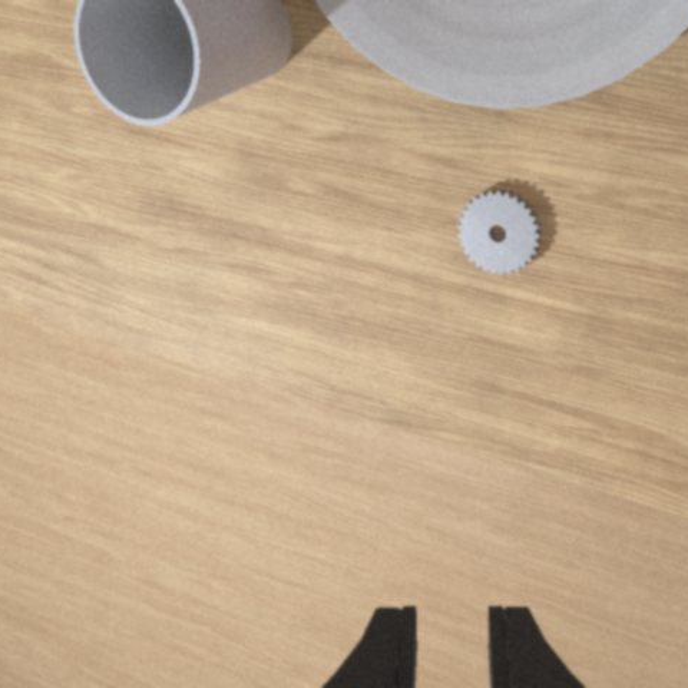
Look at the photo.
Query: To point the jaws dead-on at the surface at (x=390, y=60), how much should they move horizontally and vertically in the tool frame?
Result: The planar move that aligns the end effector with the surface at (x=390, y=60) is 3.2 cm left and 3.4 cm up.
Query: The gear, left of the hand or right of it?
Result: The side of the gripper that the gear is on is the right.
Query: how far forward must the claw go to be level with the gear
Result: In the gripper's forward direction, the gap from the tips to the gear measures 40.8 cm.
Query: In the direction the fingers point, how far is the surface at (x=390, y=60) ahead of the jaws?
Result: In the gripper's forward direction, the gap from the tips to the surface at (x=390, y=60) measures 41.8 cm.
